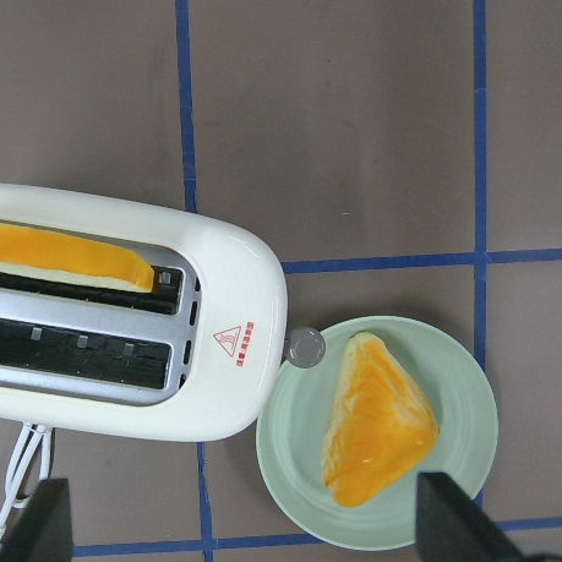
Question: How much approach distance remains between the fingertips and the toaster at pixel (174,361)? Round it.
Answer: 6 inches

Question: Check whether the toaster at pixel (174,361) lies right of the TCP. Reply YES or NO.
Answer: NO

